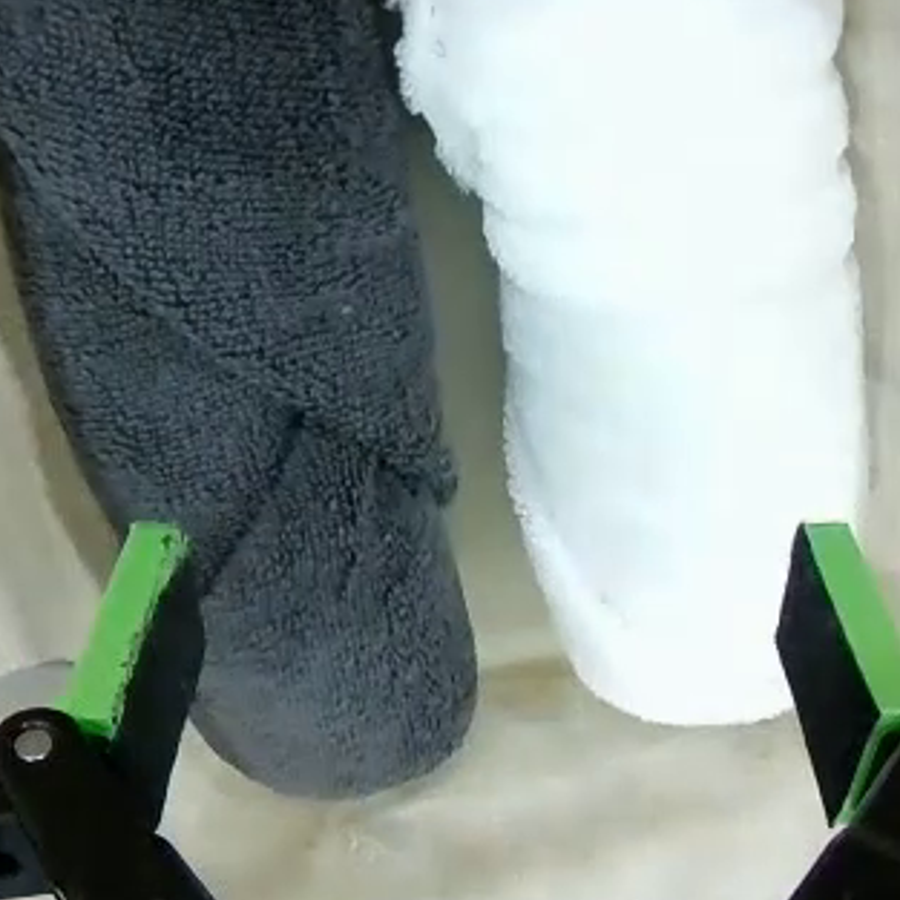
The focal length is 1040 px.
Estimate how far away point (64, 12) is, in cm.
14.5
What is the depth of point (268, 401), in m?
0.184
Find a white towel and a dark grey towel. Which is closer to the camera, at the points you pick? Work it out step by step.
White towel: at (662, 340), depth ≈ 20.0 cm
Dark grey towel: at (217, 369), depth ≈ 17.9 cm
Depths: 17.9 < 20.0
Answer: dark grey towel
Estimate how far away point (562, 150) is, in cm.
17.0
